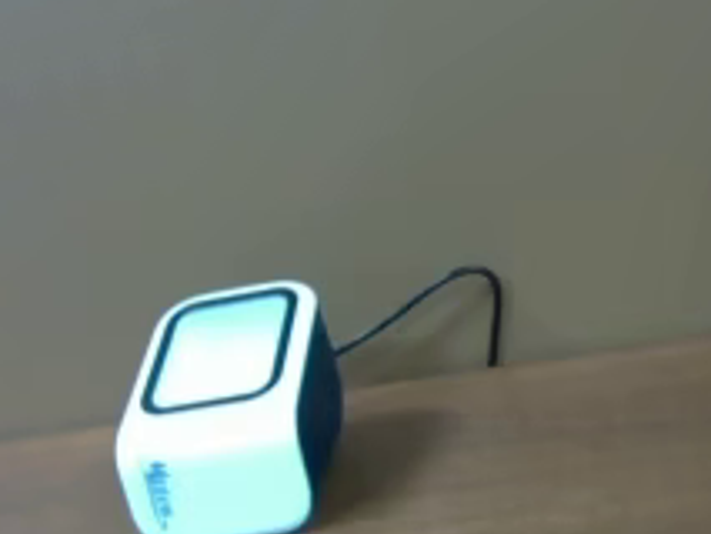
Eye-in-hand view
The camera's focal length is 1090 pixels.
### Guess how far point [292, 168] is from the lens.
64 centimetres

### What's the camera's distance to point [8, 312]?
72 centimetres

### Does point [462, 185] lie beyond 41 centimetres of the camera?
yep

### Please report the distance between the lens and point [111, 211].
68 centimetres

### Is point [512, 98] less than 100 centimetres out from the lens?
yep

